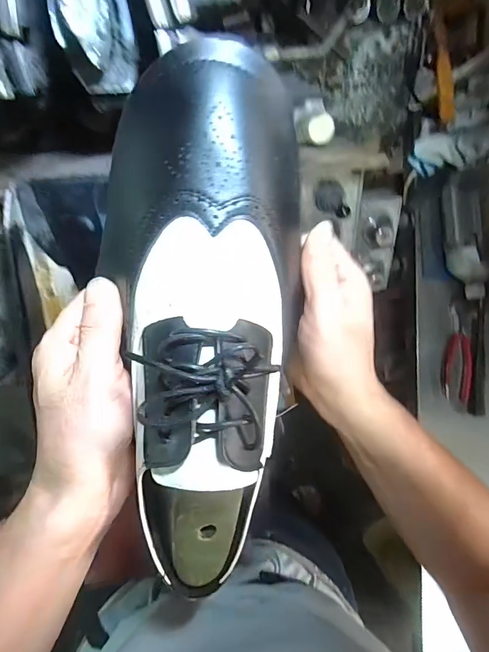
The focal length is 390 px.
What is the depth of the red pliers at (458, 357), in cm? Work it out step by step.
Edge pixels: (457, 304), (456, 409)
Real size across the line of sight ≈ 19.0 cm
Size in the image = √((457 − 456)² + (409 − 304)²) = 105 px
Distance from the camera = focal length × real size ÷ size in the image = 390 × 19.0 ÷ 105 = 70.6 cm
